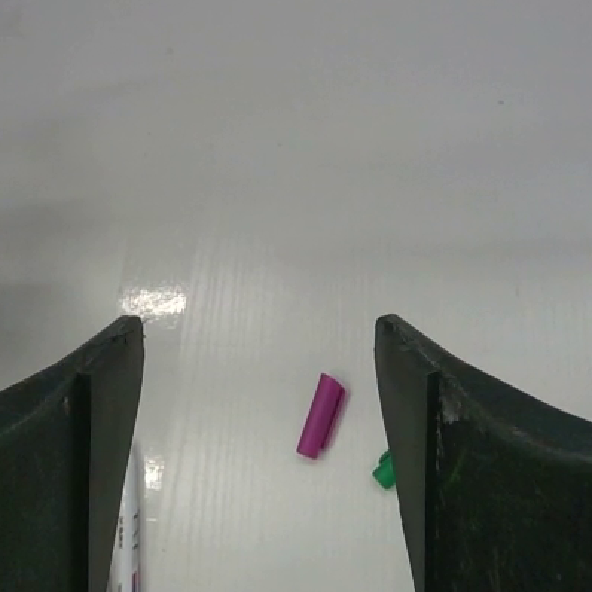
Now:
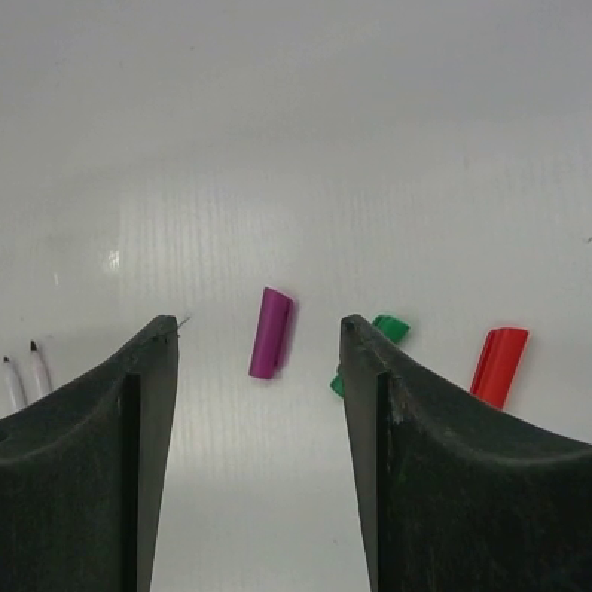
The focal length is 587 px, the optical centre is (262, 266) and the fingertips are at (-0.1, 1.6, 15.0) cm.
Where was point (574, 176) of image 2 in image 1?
out of view
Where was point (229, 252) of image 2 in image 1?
[291, 334]
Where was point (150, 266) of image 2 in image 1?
[213, 335]
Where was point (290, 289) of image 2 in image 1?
[345, 378]
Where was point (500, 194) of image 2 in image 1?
[546, 325]
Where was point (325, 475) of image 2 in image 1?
[362, 557]
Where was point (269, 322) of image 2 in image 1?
[322, 406]
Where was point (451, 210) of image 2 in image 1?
[501, 333]
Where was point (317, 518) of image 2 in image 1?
out of view
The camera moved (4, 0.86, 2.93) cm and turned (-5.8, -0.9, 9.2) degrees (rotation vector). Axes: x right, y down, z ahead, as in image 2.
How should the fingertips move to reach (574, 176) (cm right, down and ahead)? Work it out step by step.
Match in image 1: out of view, so can't triangulate
Depth by eye ≈ 24.3 cm
Right of the camera ≈ 13.1 cm
Down from the camera ≈ -3.8 cm
Offset = (right, down, depth) - fingertips = (13.1, -3.8, 24.3) - (-0.1, 1.6, 15.0) = (13.2, -5.4, 9.3) cm
Would the fingertips close on that exact spot? no
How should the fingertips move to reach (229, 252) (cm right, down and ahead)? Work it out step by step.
Match in image 1: (291, 334)
Lens distortion: small
Corrected for the turn = (291, 334) rotated by (5.8, 0.9, -9.2) degrees = (306, 268)
Parallax in x = 306 - 229 = 77 px
Pixels from centre = 306 - 262 = 44 px
Depth = (focal length · move right - pixels from centre · move ahead) / parallax = (587 · 4 - 44 · 2.93) / 77 = (2348 - 128.92) / 77 = 2219.08 / 77 = 28.8 cm
Right of the camera = (x - centre x) · depth / focal length = (229 - 262) · 28.8 / 587 = -1.6 cm
Down from the camera = (y - centre y) · depth / focal length = (252 - 266) · 28.8 / 587 = -0.7 cm
Offset = (right, down, depth) - fingertips = (-1.6, -0.7, 28.8) - (-0.1, 1.6, 15.0) = (-1.5, -2.3, 13.8) cm
Would the fingertips close on that exact spot? no
